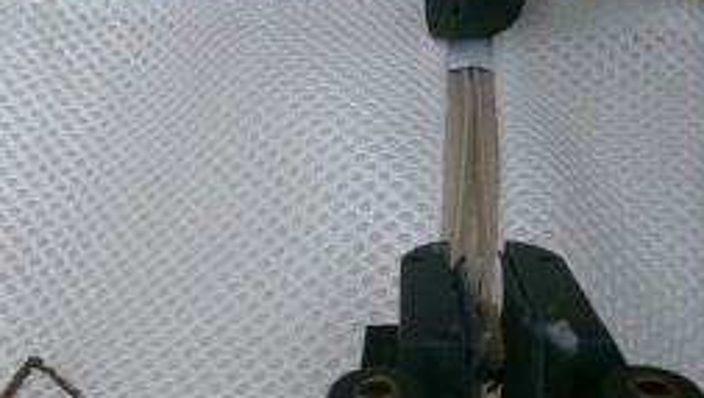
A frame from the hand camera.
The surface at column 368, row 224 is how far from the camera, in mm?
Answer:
153
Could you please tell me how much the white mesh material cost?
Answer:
Can't tell from the photo.
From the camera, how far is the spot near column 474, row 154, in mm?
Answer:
156
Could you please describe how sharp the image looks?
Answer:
The image is somewhat soft and low in resolution, though the main objects are still clear.
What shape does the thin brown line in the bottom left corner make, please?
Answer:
It makes an angular peak, like an upside-down V.
